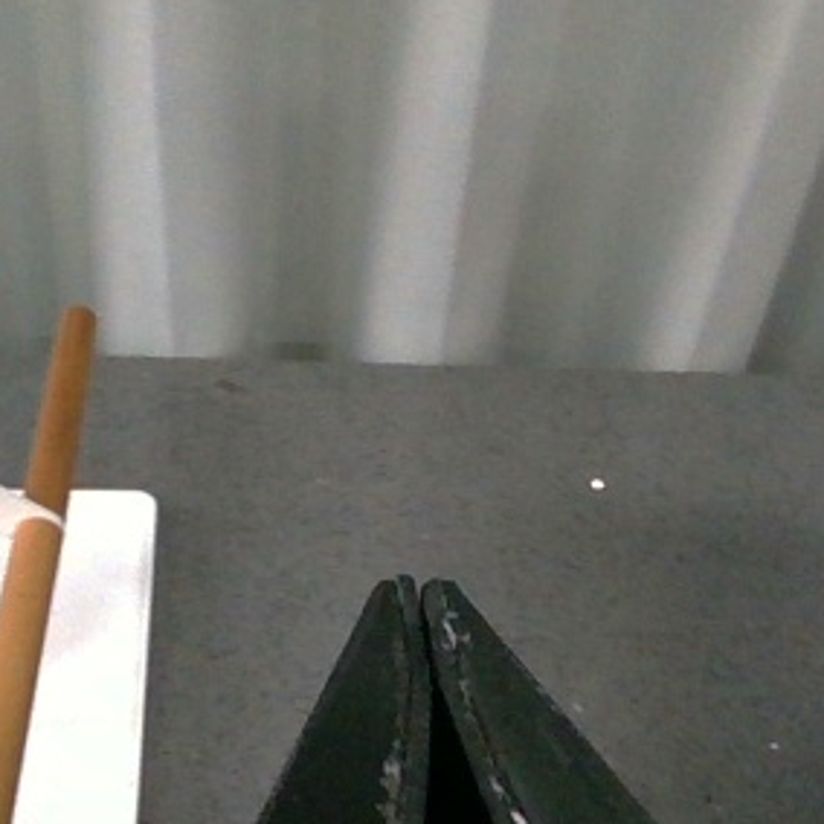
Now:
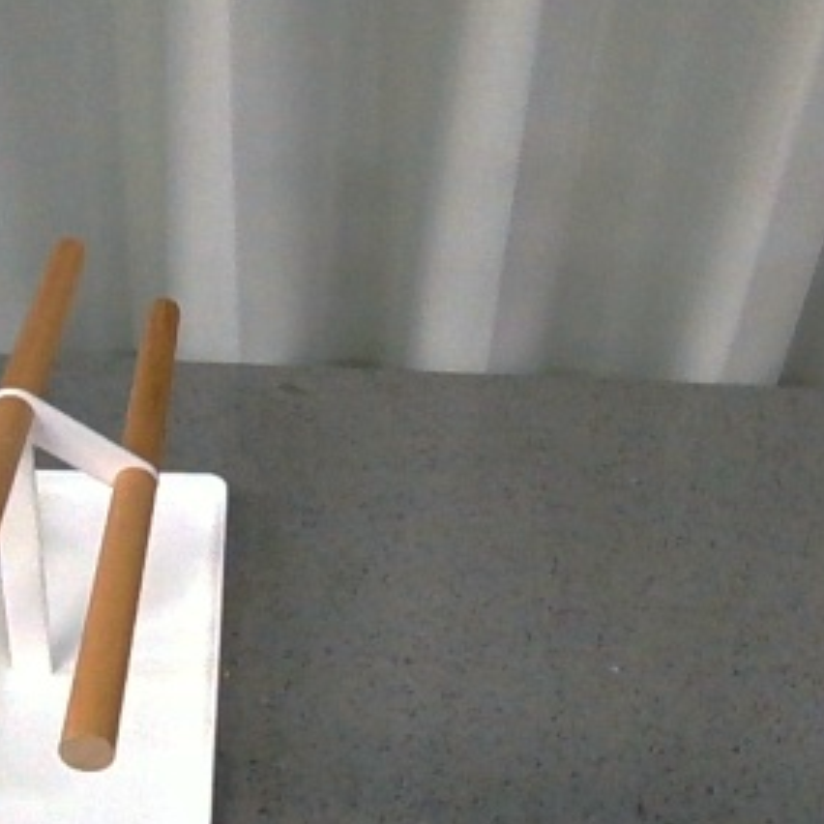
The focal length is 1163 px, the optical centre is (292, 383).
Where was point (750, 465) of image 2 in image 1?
[718, 465]
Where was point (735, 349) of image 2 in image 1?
[704, 334]
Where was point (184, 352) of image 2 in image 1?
[112, 348]
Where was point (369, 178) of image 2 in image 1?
[310, 158]
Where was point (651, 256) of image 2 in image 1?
[614, 239]
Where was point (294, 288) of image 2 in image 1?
[230, 278]
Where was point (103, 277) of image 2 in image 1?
[23, 265]
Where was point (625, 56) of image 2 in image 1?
[586, 25]
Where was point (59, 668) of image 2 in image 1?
out of view
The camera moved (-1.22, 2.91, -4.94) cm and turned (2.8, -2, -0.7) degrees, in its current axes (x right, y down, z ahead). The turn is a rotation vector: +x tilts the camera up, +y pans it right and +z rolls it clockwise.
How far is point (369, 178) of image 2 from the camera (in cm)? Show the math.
Same point in image 1: (310, 158)
Lens distortion: small
Without the rotation = (310, 158) rotated by (-2.8, 2, 0.7) degrees = (353, 217)
Parallax in y = 217 − 178 = 39 px
Pixels from centre = 217 − 383 = -166 px
Depth = (focal length × move down − pixels from centre × move ahead) ÷ parallax = (1163 × 2.91 − (-166) × (-4.94)) ÷ 39 = (3384.33 − 820.04) ÷ 39 = 2564.29 ÷ 39 = 65.8 cm
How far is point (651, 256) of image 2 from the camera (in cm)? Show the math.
Same point in image 1: (614, 239)
Lens distortion: small
Without the rotation = (614, 239) rotated by (-2.8, 2, 0.7) degrees = (658, 299)
Parallax in y = 299 − 256 = 43 px
Pixels from centre = 299 − 383 = -84 px
Depth = (focal length × move down − pixels from centre × move ahead) ÷ parallax = (1163 × 2.91 − (-84) × (-4.94)) ÷ 43 = (3384.33 − 414.96) ÷ 43 = 2969.37 ÷ 43 = 69.1 cm
